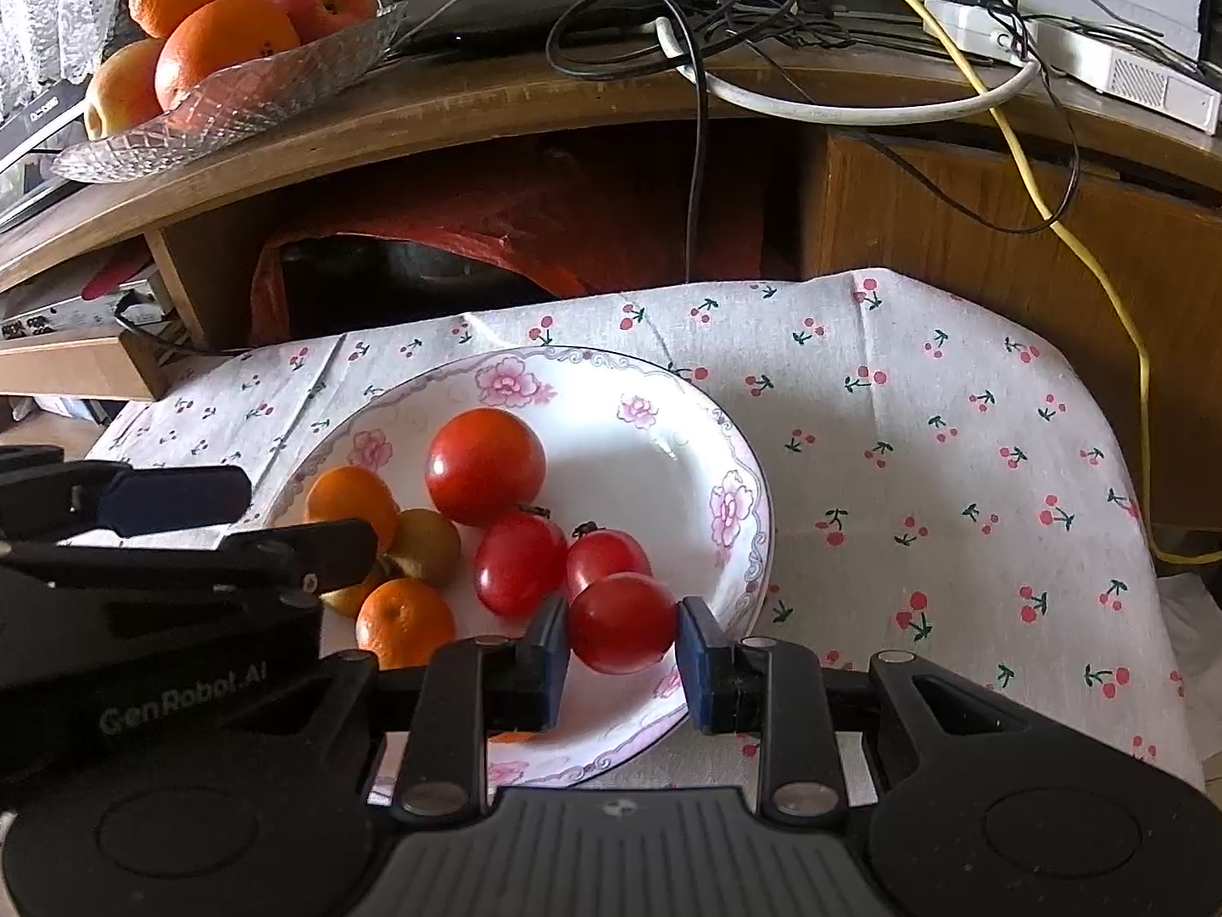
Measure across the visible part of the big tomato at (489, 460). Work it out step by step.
Physical size ~ 4.4 cm
Endpoints: (429, 496), (535, 434)
Size in the image = sqrt((535 - 429)**2 + (496 - 434)**2) = 123 px
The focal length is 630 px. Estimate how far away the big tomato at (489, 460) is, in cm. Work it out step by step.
Depth = focal length * physical size / size in the image = 630 * 4.4 / 123 = 22.5 cm
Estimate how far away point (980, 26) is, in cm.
27.3
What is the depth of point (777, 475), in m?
0.241
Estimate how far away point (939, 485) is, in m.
0.224
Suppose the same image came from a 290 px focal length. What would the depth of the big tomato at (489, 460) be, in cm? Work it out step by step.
Depth = focal length * physical size / size in the image = 290 * 4.4 / 123 = 10.4 cm
